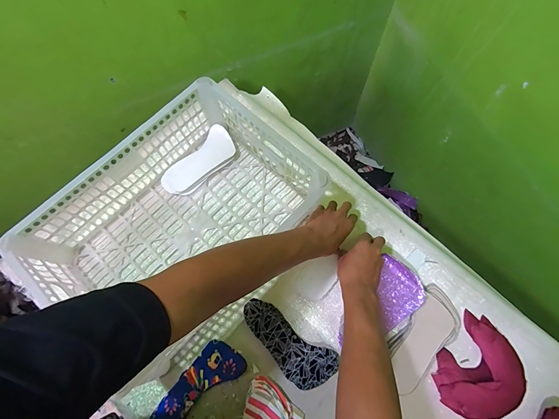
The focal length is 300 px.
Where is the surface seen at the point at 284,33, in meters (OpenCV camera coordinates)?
(0.013, -0.492, 0.835)

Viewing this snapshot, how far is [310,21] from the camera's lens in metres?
0.83

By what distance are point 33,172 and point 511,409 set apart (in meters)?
1.27

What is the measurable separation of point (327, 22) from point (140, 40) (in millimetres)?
511

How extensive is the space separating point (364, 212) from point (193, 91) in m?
0.40

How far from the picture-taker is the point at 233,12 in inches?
28.64

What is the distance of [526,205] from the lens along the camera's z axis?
0.83 m

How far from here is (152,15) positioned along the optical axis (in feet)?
2.21

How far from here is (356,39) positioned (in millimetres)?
973

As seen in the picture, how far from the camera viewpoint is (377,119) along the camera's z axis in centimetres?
127.5

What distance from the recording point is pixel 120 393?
39.2 centimetres

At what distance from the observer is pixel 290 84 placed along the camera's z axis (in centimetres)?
103.1

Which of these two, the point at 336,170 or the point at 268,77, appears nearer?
the point at 336,170

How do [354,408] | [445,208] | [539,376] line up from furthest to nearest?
[445,208]
[539,376]
[354,408]

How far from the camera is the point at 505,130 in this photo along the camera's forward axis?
30.67 inches

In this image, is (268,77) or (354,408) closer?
(354,408)

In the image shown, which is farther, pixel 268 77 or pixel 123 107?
pixel 268 77

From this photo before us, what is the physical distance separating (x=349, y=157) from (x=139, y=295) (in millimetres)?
1271

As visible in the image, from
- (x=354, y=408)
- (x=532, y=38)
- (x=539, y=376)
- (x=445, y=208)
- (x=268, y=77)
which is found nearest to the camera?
(x=354, y=408)

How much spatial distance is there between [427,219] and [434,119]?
43.0 cm

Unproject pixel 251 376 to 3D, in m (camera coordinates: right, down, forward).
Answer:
(-0.049, 0.290, 0.516)

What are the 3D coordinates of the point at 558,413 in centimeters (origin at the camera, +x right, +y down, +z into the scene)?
(43.2, 31.5, 46.0)

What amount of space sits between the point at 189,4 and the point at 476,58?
70.4 centimetres
